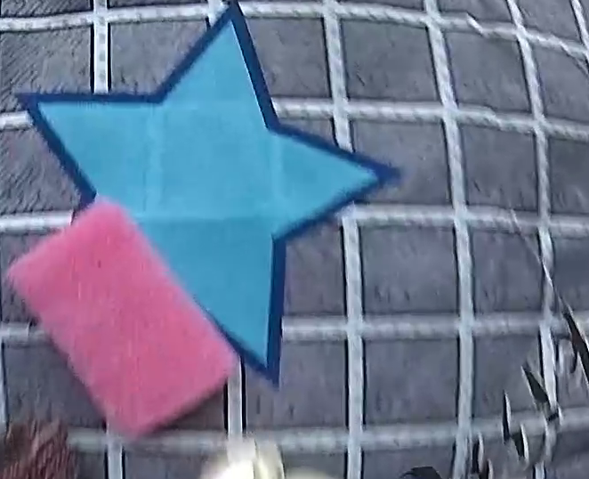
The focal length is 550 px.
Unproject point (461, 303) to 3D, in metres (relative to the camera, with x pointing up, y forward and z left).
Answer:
(-0.022, 0.198, -0.063)

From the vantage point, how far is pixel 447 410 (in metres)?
0.19

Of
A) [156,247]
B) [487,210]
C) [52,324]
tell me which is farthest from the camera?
[487,210]

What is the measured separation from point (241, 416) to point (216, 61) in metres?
0.13

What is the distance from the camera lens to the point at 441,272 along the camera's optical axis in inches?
7.81

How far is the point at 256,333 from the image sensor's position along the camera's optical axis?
18.7 centimetres

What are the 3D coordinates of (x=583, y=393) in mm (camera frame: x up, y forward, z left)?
(-58, 204, -126)

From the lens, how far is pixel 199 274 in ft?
0.61

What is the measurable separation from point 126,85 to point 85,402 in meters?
0.12

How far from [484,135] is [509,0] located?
0.222 ft

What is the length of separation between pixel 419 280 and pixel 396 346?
25 millimetres

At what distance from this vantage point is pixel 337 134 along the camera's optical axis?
0.647 ft

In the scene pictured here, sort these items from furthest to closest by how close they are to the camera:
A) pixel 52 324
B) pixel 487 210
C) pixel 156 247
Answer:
pixel 487 210 > pixel 156 247 > pixel 52 324

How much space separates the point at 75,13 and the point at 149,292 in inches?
4.40

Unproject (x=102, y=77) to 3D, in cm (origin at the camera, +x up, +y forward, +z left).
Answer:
(6.1, 18.5, 6.7)

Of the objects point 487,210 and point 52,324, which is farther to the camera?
point 487,210

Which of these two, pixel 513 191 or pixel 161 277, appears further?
pixel 513 191

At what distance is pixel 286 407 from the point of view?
0.609 ft

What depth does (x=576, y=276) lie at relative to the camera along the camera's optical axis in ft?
0.69

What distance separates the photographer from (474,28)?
20.9 cm

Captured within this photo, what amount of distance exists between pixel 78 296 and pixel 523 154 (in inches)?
6.93

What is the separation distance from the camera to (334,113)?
7.77 inches

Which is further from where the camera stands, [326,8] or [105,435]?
[326,8]
